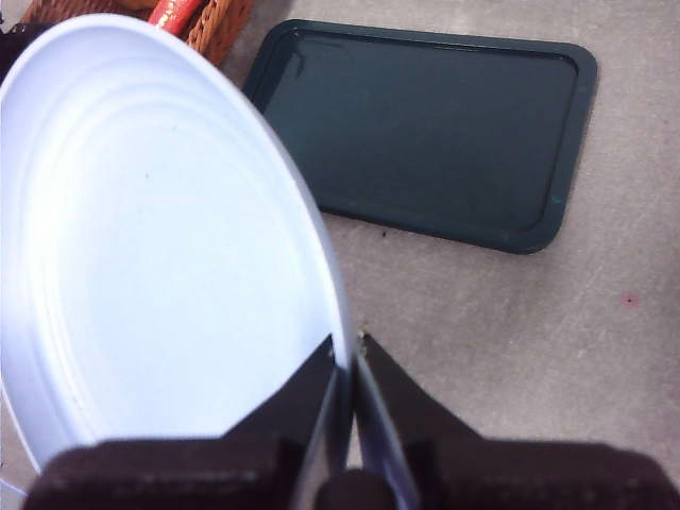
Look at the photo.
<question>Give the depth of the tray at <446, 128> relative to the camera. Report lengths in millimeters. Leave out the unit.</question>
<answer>359</answer>
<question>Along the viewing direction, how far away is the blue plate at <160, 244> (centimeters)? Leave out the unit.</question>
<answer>17.5</answer>
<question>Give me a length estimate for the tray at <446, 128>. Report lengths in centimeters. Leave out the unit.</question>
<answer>27.7</answer>
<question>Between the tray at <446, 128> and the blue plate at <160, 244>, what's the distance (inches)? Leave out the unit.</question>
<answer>9.8</answer>
